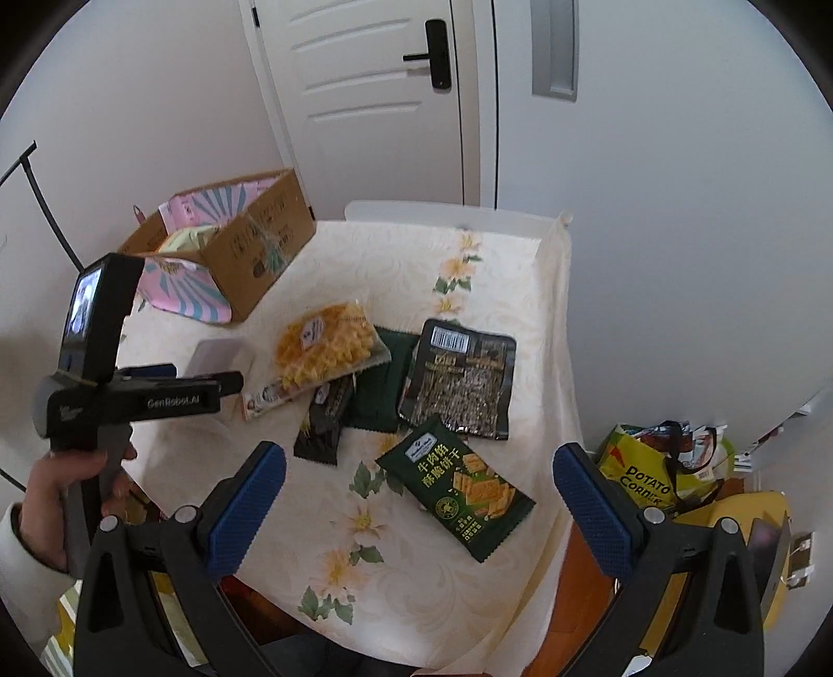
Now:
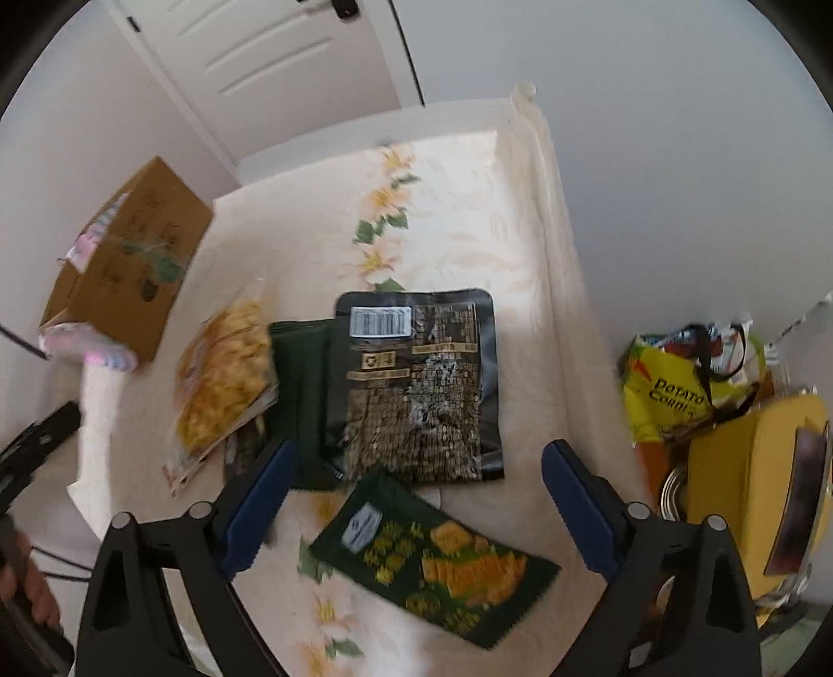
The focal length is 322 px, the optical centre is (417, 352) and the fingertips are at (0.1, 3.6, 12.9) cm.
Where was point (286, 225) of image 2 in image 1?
[383, 263]
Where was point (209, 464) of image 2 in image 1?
[292, 403]
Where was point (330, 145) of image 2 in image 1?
[425, 216]
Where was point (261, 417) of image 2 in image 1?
[355, 376]
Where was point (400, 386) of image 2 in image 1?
[456, 377]
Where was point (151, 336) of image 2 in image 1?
[248, 303]
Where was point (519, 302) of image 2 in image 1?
[531, 349]
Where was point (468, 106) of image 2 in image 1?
[526, 218]
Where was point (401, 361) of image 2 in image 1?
[458, 364]
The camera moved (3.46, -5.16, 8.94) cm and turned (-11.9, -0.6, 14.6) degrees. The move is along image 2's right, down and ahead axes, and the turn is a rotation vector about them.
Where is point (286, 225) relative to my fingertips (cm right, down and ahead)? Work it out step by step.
Same point in image 1: (383, 263)
Lens distortion: too large to triangulate
Depth ≈ 20.9 cm
Right of the camera ≈ -9.7 cm
Down from the camera ≈ -9.3 cm
From the fingertips = (right, down, depth) − fingertips = (-9.7, -9.3, 20.9) − (0.1, 3.6, 12.9) = (-9.8, -12.9, 8.0) cm
Would the fingertips close on that exact spot? no
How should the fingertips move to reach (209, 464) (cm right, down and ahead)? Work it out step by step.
Same point in image 1: (292, 403)
Lens distortion: too large to triangulate
Depth ≈ 15.3 cm
Right of the camera ≈ -12.4 cm
Down from the camera ≈ 6.7 cm
From the fingertips = (right, down, depth) − fingertips = (-12.4, 6.7, 15.3) − (0.1, 3.6, 12.9) = (-12.5, 3.1, 2.4) cm
Would the fingertips close on that exact spot? no
